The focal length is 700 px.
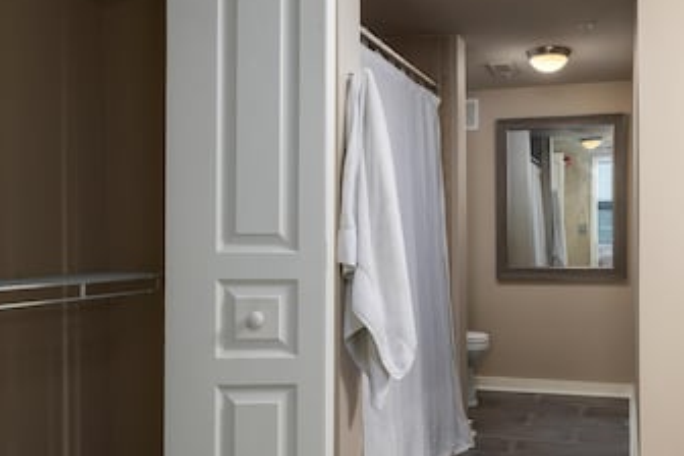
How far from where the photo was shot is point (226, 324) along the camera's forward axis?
188 cm

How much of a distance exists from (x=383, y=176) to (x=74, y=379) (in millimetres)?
1234

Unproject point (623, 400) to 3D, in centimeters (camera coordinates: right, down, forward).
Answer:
(203, 124, 475)

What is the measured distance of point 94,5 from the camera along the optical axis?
255 centimetres

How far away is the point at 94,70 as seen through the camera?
8.34ft

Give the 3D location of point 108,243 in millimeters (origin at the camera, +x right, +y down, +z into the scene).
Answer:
(-791, 57, 2540)

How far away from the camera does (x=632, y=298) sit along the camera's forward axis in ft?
15.5

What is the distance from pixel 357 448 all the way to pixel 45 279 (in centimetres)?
112

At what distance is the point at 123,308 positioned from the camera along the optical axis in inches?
99.3

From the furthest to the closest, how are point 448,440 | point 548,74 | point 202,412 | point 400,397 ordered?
1. point 548,74
2. point 448,440
3. point 400,397
4. point 202,412

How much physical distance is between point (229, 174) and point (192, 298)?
0.34m

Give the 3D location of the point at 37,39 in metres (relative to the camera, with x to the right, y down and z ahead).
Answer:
(-0.93, -0.58, 2.34)

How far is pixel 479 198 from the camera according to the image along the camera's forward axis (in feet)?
17.5

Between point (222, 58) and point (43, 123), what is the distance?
2.60 ft

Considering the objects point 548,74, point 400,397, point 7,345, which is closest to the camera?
point 7,345

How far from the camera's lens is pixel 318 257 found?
1847mm

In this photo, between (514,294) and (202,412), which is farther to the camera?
(514,294)

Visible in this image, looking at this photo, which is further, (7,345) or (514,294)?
(514,294)

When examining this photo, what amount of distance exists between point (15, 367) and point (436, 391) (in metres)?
1.88

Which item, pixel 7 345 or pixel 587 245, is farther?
pixel 587 245

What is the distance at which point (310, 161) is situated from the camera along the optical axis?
185 cm

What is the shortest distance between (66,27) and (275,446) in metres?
1.54

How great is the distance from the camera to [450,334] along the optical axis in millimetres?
3667
